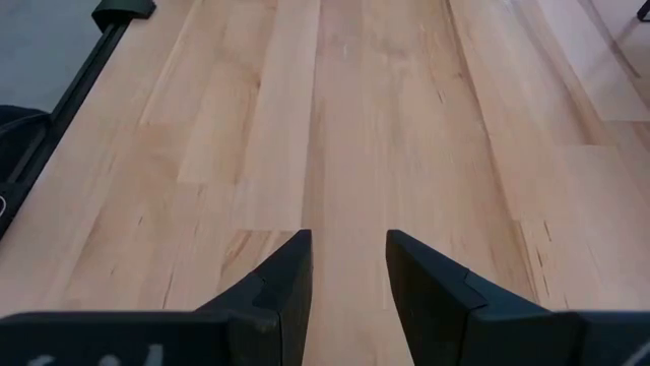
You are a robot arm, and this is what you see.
I want to know how far point (137, 201) is from point (448, 81).
(A) 10.4 inches
(B) 6.9 inches
(A)
What distance separates point (481, 271) from the camera?
(A) 7.8 inches
(B) 3.8 inches
(A)
Give the depth of point (49, 259) relative to the camera.
(A) 8.1 inches
(B) 5.5 inches
(C) 3.8 inches
(D) 11.8 inches
(A)
Estimate the extra distance from the camera to point (576, 111) compared with point (137, 201).
(A) 0.5 inches
(B) 0.9 inches
(C) 1.6 inches
(C)
Tell me if point (628, 183) is nearer to the camera than 20 inches.
(A) Yes
(B) No
(A)
Could you tell me how far apart point (576, 111) and point (624, 160) really are?
(A) 2.0 inches
(B) 1.3 inches
(A)
